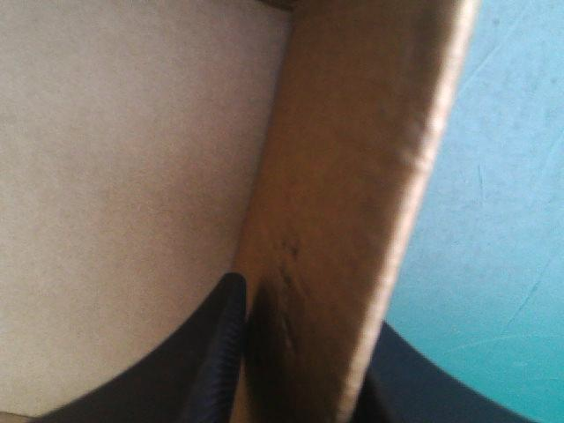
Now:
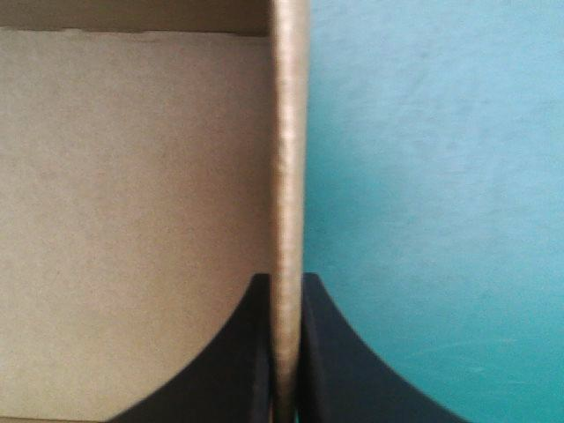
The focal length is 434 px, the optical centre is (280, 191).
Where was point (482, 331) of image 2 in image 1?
[529, 326]
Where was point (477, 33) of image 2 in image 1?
out of view
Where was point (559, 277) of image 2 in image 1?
out of view
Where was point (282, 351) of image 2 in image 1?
moved
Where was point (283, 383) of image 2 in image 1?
moved
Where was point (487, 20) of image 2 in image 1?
out of view
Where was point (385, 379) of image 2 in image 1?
on the gripper
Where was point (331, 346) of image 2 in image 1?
on the gripper
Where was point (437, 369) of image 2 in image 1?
[479, 365]
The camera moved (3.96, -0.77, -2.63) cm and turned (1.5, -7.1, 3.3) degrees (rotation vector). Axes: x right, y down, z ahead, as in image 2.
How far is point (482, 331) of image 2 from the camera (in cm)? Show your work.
In image 1: (529, 326)
Lens distortion: small
Without the rotation = (529, 326) rotated by (-1.5, 7.1, -3.3) degrees = (618, 333)
Parallax in x = 618 - 482 = 136 px
Pixels from centre = 618 - 280 = 338 px
Depth = (focal length × move right - pixels from centre × move ahead) / parallax = (434 × 3.96 - 338 × (-2.63)) / 136 = (1718.64 - (-888.94)) / 136 = 2607.58 / 136 = 19.2 cm
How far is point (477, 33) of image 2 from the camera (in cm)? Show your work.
In image 1: out of view, so can't triangulate
Depth by eye ≈ 16.5 cm
